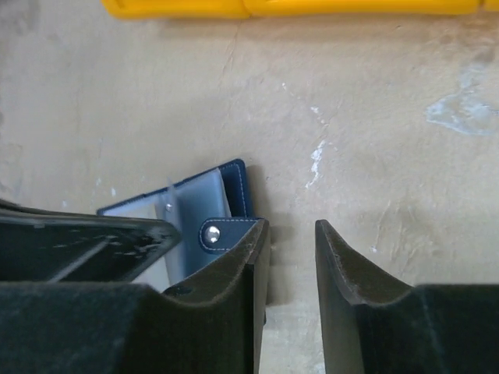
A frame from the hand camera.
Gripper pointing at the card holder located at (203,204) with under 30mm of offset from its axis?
no
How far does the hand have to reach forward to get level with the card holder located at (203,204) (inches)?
2in
